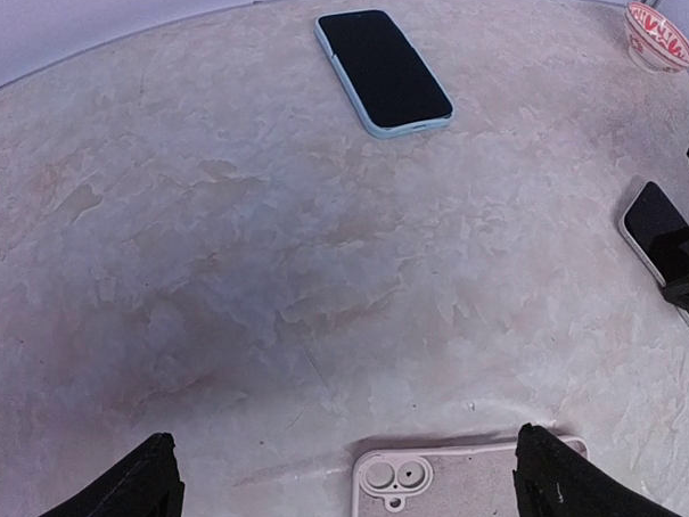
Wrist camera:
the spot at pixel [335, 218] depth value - 26.3 cm
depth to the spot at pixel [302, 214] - 26.2 cm
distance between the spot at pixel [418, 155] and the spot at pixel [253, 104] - 13.5 cm
